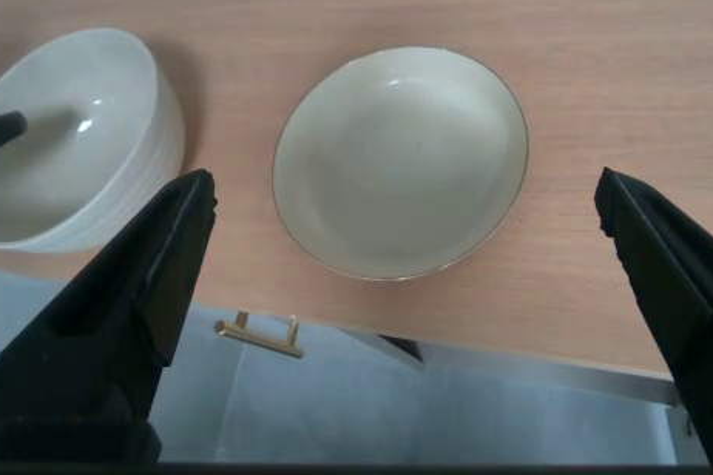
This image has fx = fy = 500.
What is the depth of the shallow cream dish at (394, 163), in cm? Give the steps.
Actual size ~ 14.6 cm
Opposite edges: (273, 163), (525, 163)
Apparent size = 525 - 273 = 252 px
Depth = focal length * actual size / apparent size = 500 * 14.6 / 252 = 29.0 cm
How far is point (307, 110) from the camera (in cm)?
32.3
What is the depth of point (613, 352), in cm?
23.0
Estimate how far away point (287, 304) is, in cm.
28.7
